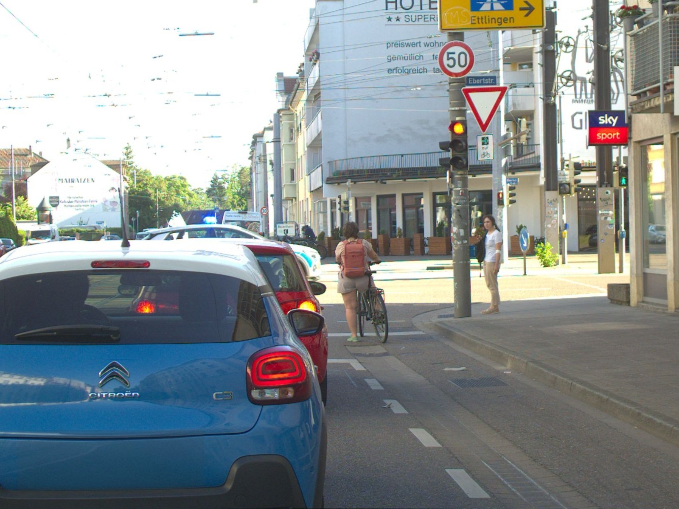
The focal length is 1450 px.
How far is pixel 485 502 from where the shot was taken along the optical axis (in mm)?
8341

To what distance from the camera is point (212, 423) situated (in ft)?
18.5

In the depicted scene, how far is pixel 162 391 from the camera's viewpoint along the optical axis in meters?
5.61

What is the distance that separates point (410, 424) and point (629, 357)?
4.26m

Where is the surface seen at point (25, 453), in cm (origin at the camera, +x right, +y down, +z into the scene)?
(-118, 75, 548)

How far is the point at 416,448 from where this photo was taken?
407 inches

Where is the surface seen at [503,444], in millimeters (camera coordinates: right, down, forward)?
(1195, 1382, 10647)

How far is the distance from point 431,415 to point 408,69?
62620 mm

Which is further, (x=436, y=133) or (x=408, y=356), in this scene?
(x=436, y=133)

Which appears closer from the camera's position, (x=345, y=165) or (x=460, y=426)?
(x=460, y=426)

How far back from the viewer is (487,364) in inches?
651

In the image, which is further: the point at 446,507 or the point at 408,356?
the point at 408,356

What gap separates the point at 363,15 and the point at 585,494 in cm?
6652

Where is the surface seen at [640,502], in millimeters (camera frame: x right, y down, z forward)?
(1689, 1380, 8173)

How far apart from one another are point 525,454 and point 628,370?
168 inches

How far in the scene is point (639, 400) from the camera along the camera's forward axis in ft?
38.7

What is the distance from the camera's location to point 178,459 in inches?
219

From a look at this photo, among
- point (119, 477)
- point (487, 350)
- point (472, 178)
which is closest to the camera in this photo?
point (119, 477)

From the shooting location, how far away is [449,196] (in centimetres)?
7069

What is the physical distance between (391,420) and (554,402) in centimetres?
165

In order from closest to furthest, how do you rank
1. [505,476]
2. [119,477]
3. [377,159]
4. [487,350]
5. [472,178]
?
1. [119,477]
2. [505,476]
3. [487,350]
4. [472,178]
5. [377,159]

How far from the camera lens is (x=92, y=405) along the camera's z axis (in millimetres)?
5582

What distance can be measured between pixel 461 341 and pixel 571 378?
6.55m
